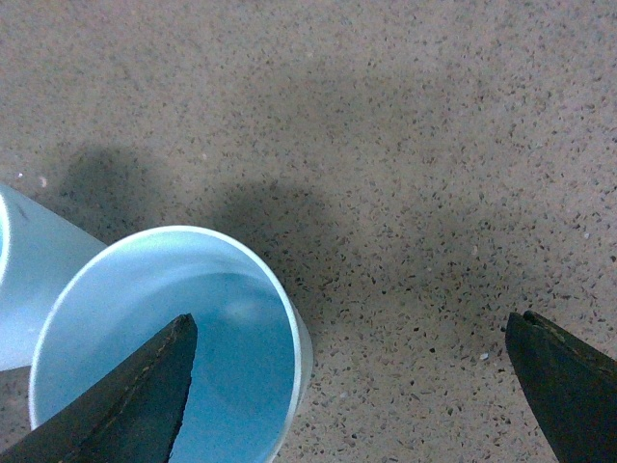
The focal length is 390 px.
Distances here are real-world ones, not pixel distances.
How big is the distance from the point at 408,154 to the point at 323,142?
0.046 metres

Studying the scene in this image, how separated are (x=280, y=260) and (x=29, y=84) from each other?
0.222 meters

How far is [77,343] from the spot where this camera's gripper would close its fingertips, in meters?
0.086

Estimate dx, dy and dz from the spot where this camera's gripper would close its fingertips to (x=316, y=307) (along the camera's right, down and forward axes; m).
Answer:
(-0.004, 0.012, 0.087)

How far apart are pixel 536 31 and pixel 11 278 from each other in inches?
10.49

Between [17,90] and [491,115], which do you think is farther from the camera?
[17,90]

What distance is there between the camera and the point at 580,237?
0.575 feet

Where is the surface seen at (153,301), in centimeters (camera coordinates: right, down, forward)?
(-6.0, 2.5, 14.9)

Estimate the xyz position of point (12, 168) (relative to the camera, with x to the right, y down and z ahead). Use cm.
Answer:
(-19.0, -4.4, 24.4)

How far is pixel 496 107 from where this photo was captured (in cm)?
20.0

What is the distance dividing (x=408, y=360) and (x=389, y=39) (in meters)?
0.178

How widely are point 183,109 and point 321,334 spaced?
0.517 ft

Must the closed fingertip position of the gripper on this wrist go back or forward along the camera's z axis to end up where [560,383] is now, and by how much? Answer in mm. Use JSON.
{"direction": "back", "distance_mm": 19}

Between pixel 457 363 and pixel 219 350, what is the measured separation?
0.365 ft

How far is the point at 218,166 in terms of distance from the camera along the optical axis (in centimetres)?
21.9

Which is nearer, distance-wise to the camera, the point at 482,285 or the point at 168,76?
the point at 482,285

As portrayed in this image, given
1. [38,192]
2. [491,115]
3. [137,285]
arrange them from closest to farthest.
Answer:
[137,285] < [491,115] < [38,192]

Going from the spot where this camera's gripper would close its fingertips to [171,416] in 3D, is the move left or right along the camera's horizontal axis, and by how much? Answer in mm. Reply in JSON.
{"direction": "left", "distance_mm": 39}

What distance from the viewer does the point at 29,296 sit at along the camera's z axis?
4.96 inches

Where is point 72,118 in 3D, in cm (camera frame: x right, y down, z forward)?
(-15.3, -7.7, 24.7)

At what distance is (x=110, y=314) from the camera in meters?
0.133

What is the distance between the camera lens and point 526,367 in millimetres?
93

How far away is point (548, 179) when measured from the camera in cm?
18.5

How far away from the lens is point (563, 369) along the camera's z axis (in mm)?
80

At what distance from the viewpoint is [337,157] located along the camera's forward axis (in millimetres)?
207

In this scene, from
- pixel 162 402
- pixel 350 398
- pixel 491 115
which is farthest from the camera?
pixel 491 115

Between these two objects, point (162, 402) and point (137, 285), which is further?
point (137, 285)
